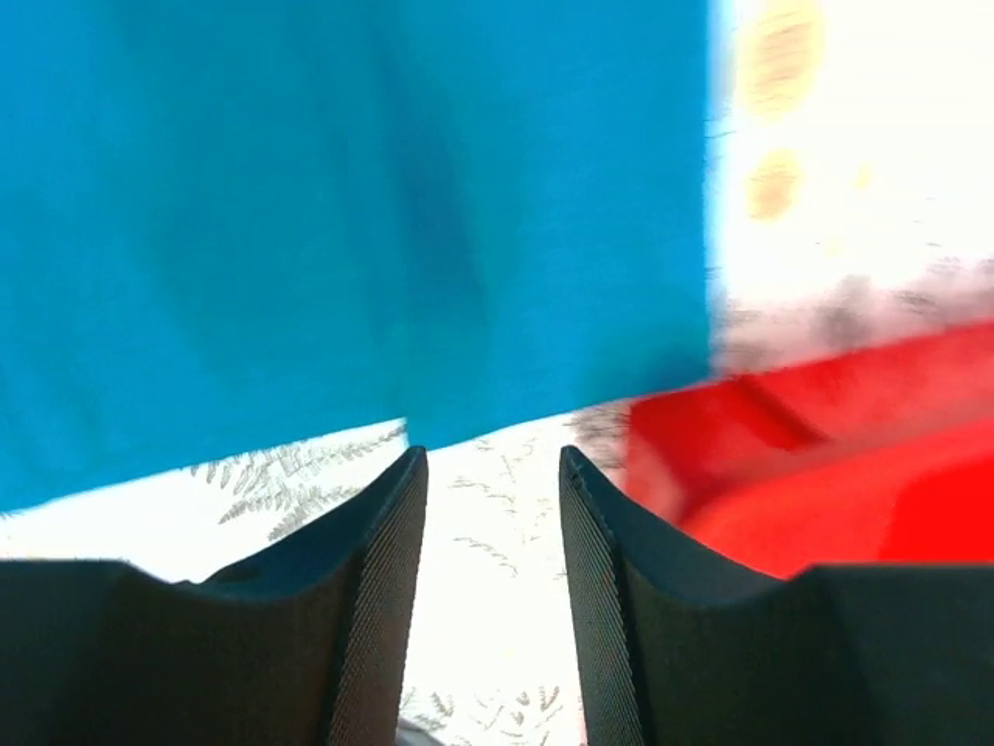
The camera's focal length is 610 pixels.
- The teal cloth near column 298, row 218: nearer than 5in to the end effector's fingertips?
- Yes.
